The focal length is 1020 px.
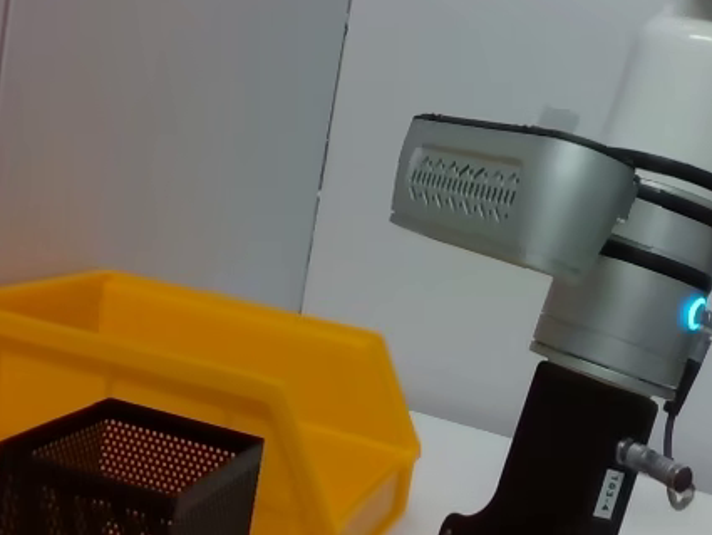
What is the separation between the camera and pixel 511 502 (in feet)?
1.29

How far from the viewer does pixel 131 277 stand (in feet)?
2.05

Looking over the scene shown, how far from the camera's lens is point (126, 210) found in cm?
64.8

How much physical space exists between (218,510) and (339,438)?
208 mm

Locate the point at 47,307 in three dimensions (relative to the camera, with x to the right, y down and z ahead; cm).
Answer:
(-16.9, 2.2, 57.5)

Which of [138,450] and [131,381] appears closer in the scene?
[138,450]

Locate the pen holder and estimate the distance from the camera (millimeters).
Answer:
(119, 520), 352 millimeters

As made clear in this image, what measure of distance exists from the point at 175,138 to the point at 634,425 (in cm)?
40.2

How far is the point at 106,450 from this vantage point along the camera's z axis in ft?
1.41

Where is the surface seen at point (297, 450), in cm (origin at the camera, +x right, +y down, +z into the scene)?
(-2.5, 8.0, 45.3)

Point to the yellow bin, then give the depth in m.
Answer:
(170,369), 0.471 m

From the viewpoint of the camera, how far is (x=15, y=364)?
502 millimetres

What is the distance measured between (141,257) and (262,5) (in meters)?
0.21

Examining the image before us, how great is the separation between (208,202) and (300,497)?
32.4cm

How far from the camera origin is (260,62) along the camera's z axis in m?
0.76

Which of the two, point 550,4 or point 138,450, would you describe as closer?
point 138,450

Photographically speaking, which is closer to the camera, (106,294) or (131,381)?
(131,381)

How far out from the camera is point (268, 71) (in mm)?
776

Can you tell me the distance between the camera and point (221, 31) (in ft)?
2.31
